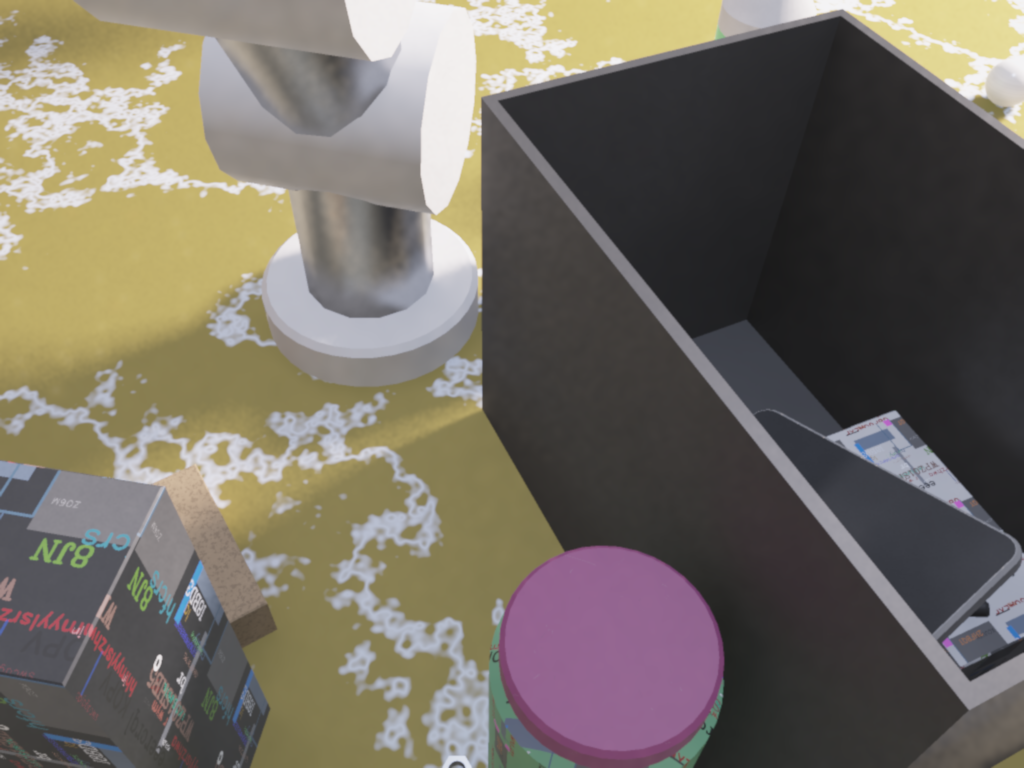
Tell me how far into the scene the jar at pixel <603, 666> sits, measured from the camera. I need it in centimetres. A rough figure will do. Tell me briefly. About 31cm.
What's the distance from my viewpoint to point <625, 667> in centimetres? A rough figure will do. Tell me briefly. Around 31cm.
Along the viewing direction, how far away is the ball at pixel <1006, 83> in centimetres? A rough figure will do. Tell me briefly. 78cm, roughly.
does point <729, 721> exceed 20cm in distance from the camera yes
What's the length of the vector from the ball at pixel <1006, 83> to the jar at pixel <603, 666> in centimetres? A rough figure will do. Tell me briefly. Close to 70cm.
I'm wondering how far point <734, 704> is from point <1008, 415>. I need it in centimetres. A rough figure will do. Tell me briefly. Around 20cm, point to point.
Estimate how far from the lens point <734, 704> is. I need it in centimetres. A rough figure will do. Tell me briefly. About 36cm.
